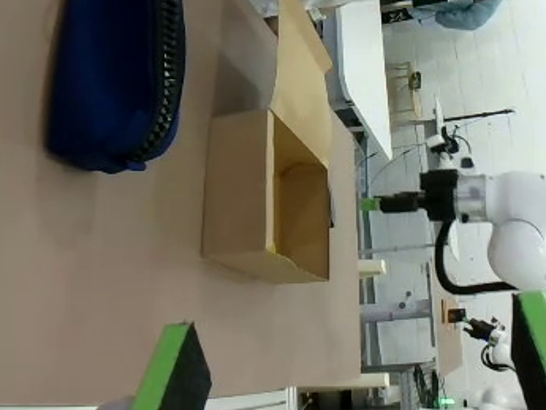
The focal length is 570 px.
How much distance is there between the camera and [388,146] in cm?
182.0

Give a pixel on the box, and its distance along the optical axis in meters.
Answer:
[263, 198], 0.674 meters

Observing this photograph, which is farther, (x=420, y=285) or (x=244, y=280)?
(x=420, y=285)

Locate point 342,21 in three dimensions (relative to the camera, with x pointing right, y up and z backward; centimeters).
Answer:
(17.7, 48.1, -144.3)

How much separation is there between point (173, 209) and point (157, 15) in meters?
0.24

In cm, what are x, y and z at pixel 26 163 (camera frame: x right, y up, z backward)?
(-19.9, 3.0, -43.3)

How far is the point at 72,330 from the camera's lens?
466 mm

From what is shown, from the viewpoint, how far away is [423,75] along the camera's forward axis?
451.6 centimetres

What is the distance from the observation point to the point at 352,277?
1.29m

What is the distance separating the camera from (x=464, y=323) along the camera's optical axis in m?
2.84

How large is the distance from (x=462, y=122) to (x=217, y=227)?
4.04 metres

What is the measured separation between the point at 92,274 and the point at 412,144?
3526 mm

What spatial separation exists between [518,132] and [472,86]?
0.55 m

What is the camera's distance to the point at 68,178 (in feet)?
1.57

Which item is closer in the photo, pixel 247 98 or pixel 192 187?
pixel 192 187

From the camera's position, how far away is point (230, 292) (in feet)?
2.45

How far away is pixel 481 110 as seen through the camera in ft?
14.09

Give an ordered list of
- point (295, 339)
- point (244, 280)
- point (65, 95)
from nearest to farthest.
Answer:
point (65, 95)
point (244, 280)
point (295, 339)
